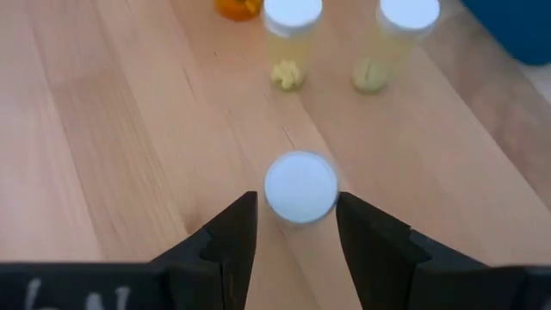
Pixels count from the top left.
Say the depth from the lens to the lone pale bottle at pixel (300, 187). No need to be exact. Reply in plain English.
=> The estimated depth of the lone pale bottle at pixel (300, 187) from the camera is 10 centimetres.
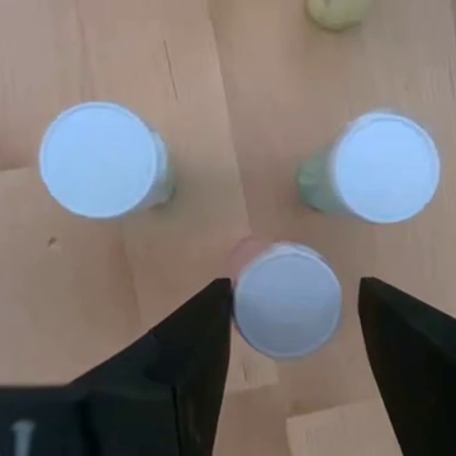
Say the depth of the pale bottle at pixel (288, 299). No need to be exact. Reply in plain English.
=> The estimated depth of the pale bottle at pixel (288, 299) from the camera is 9 centimetres.
